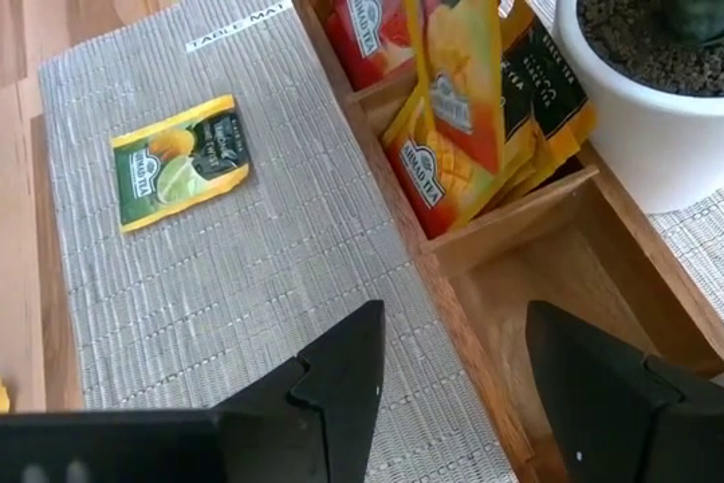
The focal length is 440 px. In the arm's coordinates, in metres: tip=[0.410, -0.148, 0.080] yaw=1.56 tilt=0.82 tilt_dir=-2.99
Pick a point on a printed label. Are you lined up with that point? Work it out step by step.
Printed label: at (416, 154)
Spot straight below the gripper: (475, 344)
Error right in the picture ≈ -0.020 m
Error up in the picture ≈ 0.077 m
Picture right, in the arm's axes = (cos(yaw), sin(yaw)) = (cos(1.56), sin(1.56)) = (0.011, 1.000)
Picture up, in the arm's axes = (-sin(yaw), cos(yaw)) = (-1.000, 0.011)
Move = error right * picture right + error up * picture up = -0.020 * (0.011, 1.000) + 0.077 * (-1.000, 0.011) = (-0.077, -0.019) m
New position = tip + move = (0.410, -0.148) + (-0.077, -0.019) = (0.333, -0.167) m
Distance to move = sqrt((-0.077)^2 + (-0.019)^2) = 0.079 m
Lined up (within 0.02 m)? 0.079 >= 0.02, so no
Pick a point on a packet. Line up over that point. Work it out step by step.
Packet: at (183, 158)
Spot straight below the gripper: (475, 344)
Error right in the picture ≈ -0.159 m
Error up in the picture ≈ 0.115 m
Picture right, in the arm's axes = (cos(yaw), sin(yaw)) = (cos(1.56), sin(1.56)) = (0.011, 1.000)
Picture up, in the arm's axes = (-sin(yaw), cos(yaw)) = (-1.000, 0.011)
Move = error right * picture right + error up * picture up = -0.159 * (0.011, 1.000) + 0.115 * (-1.000, 0.011) = (-0.117, -0.158) m
New position = tip + move = (0.410, -0.148) + (-0.117, -0.158) = (0.293, -0.306) m
Distance to move = sqrt((-0.117)^2 + (-0.158)^2) = 0.197 m
Already lined up (within 0.02 m)? 0.197 >= 0.02, so no
